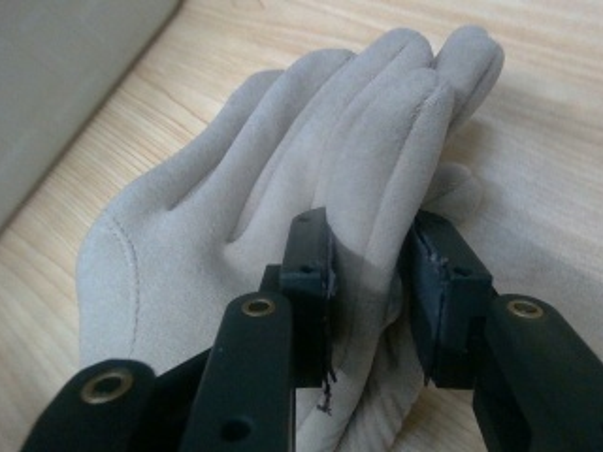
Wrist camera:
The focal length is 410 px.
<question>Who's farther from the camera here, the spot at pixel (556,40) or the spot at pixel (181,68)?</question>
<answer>the spot at pixel (181,68)</answer>
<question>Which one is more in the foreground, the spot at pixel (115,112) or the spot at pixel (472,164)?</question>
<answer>the spot at pixel (472,164)</answer>
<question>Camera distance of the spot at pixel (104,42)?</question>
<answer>around 0.205 metres</answer>
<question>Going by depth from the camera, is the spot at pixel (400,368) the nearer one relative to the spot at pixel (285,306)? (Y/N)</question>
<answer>N</answer>
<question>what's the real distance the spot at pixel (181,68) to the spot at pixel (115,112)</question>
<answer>around 0.042 metres</answer>
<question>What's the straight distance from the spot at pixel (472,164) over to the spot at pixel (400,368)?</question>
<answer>around 0.078 metres</answer>
